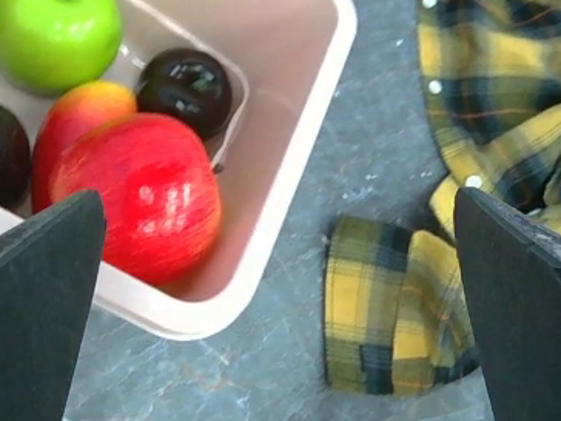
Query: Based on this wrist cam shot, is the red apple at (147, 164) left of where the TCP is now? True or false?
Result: True.
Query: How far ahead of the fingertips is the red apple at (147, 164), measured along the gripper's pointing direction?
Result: About 0.072 m.
